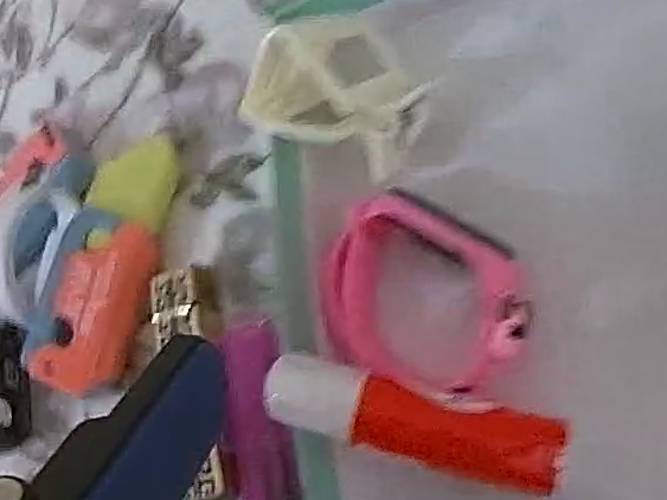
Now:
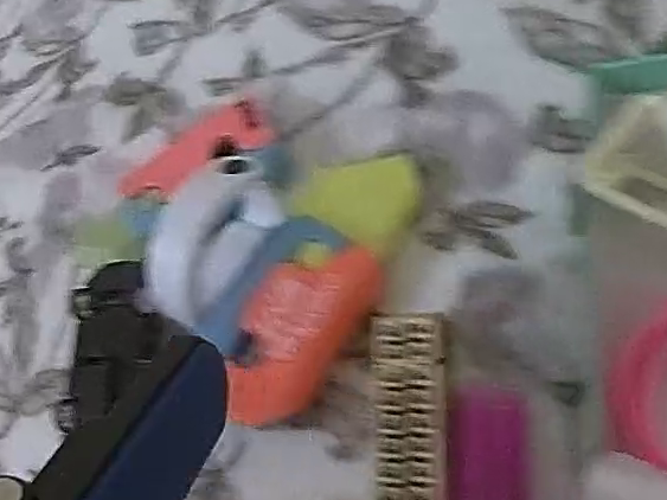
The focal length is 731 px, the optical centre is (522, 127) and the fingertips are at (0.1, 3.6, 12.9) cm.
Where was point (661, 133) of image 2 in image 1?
[291, 59]
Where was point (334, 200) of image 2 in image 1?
[109, 188]
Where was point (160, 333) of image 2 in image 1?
[16, 339]
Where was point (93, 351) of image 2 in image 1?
out of view
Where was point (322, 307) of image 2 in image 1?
[107, 281]
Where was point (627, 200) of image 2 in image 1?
[289, 126]
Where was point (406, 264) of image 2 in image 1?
[177, 228]
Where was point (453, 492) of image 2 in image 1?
[229, 419]
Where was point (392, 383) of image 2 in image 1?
[163, 333]
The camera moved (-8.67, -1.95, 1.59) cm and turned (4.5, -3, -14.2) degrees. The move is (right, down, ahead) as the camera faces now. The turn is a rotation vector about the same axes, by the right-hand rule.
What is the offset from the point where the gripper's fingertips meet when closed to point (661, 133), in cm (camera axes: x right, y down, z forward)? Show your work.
In image 1: (291, 59)
Lens distortion: small
Without the rotation = (291, 59) rotated by (-4.5, 3, 14.2) degrees = (350, 68)
Disparity in x = 350 − 661 = -311 px
Pixels from centre = 350 − 522 = -172 px
Depth = (focal length × move right − pixels from centre × move ahead) / disparity = (731 × (-8.67) − (-172) × 1.59) / (-311) = (-6337.77 − (-273.48)) / (-311) = -6064.29 / (-311) = 19.5 cm
Right of the camera = (x − centre x) × depth / focal length = (661 − 522) × 19.5 / 731 = 3.7 cm
Down from the camera = (y − centre y) × depth / focal length = (133 − 127) × 19.5 / 731 = 0.2 cm
From the fingertips = (right, down, depth) − fingertips = (3.7, 0.2, 19.5) − (0.1, 3.6, 12.9) = (3.6, -3.4, 6.6) cm
Between the fingers? no
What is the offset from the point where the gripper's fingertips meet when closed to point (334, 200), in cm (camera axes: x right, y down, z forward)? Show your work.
In image 1: (109, 188)
Lens distortion: too large to triangulate
Estimated depth ≈ 24.3 cm
Right of the camera ≈ -6.4 cm
Down from the camera ≈ 2.5 cm
From the fingertips = (right, down, depth) − fingertips = (-6.4, 2.5, 24.3) − (0.1, 3.6, 12.9) = (-6.5, -1.1, 11.4) cm
Between the fingers? no
